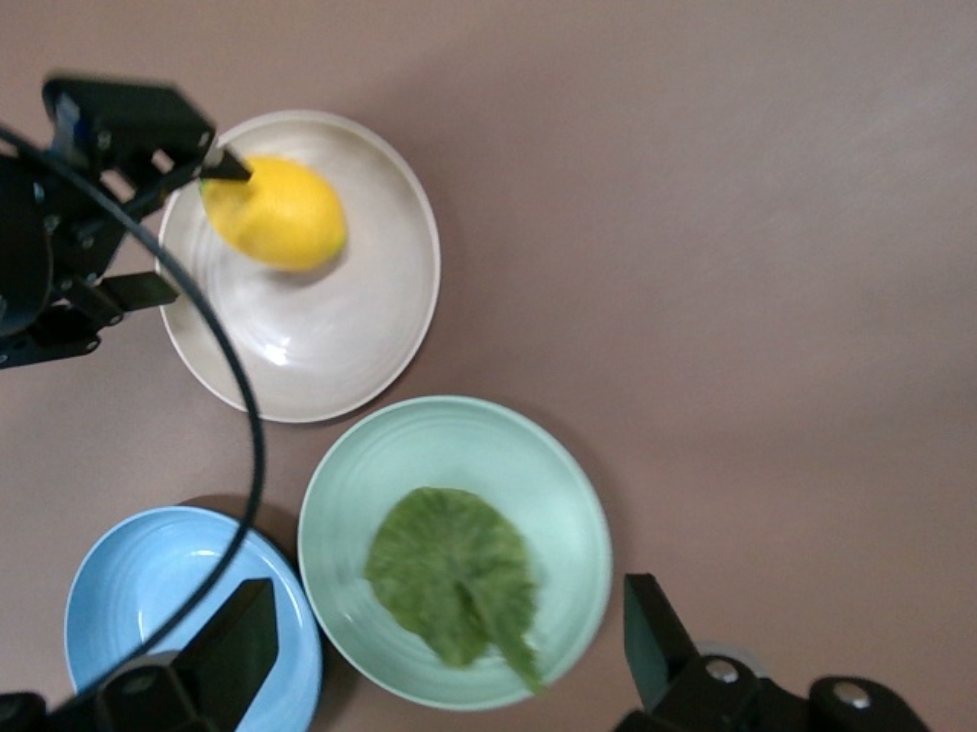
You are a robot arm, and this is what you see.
The lemon located at <278, 214> has a width of 6.9 centimeters.
The real-world width of the lettuce located at <451, 574> is close to 11.5 centimeters.
As far as I can tell, the mint plate located at <458, 441> is 37.2 centimeters from the camera.
